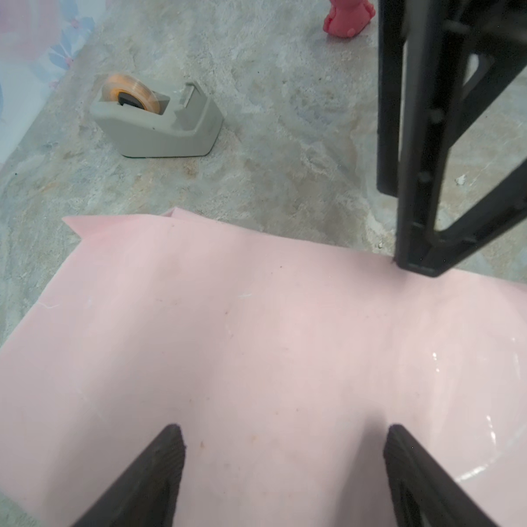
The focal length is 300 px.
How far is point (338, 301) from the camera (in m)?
0.124
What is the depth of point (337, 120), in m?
0.262
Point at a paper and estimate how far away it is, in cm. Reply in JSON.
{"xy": [283, 344], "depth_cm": 12.3}
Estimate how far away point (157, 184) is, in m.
0.290
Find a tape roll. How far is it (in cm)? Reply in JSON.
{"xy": [119, 84], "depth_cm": 26.4}
